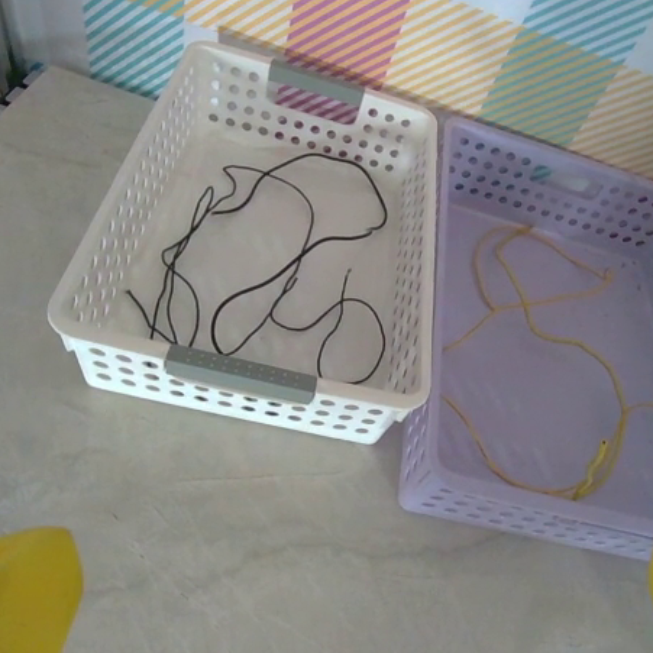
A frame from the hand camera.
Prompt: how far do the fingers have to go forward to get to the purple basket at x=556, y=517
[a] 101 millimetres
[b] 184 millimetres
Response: b

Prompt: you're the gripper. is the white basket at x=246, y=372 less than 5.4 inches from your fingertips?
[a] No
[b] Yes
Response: a

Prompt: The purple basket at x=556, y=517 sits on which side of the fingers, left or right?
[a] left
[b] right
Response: b

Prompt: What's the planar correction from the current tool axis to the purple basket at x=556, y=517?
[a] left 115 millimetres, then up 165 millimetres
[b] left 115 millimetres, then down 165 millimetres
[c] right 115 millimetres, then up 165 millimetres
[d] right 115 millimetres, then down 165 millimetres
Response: d

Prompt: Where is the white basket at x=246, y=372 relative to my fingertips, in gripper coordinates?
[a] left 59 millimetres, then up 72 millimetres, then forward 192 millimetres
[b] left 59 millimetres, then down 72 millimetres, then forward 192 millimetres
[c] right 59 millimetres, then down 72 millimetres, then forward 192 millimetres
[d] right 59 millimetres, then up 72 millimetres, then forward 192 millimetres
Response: b

